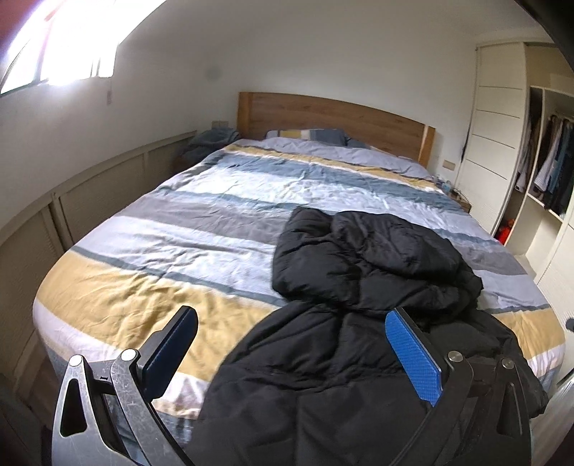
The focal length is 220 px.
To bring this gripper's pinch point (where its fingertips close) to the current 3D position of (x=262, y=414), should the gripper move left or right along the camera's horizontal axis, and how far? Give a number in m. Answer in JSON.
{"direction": "left", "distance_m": 0.030}

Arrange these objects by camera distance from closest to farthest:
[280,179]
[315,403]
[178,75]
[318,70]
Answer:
[315,403] → [280,179] → [178,75] → [318,70]

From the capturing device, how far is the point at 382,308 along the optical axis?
31.2 cm

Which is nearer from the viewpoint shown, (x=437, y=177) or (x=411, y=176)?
(x=411, y=176)

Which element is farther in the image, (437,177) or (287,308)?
(437,177)

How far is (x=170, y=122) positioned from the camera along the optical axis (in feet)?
4.682

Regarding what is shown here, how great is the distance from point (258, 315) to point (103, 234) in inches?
20.54

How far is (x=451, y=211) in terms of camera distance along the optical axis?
3.445 ft

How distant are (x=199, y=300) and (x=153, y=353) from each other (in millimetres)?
332

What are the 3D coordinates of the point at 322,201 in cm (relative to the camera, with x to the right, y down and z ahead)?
(12.0, -16.7, 83.1)

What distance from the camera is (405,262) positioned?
34.2cm

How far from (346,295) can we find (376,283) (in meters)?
0.058

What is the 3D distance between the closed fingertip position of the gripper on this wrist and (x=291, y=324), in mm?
195

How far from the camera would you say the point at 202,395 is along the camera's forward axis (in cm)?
23.5

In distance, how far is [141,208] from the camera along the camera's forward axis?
0.610 metres

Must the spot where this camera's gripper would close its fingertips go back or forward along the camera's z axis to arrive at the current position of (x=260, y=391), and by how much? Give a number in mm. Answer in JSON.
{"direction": "forward", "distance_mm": 84}

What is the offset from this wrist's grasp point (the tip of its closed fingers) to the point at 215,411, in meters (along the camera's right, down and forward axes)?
(-0.083, 0.150, 0.052)

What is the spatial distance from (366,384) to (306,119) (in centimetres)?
200.6

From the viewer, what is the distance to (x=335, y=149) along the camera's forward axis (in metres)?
1.605

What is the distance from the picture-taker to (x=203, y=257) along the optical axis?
469mm

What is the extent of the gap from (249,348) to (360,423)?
0.176 metres

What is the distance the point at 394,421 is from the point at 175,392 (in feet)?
0.919

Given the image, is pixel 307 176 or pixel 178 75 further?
pixel 178 75

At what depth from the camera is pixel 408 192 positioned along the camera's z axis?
45.67 inches

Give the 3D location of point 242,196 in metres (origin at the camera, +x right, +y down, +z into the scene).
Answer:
(-0.174, -0.174, 0.771)

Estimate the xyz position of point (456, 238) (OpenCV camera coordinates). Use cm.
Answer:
(68.3, -2.6, 72.6)

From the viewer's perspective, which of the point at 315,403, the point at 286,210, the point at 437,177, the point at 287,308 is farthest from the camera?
the point at 437,177
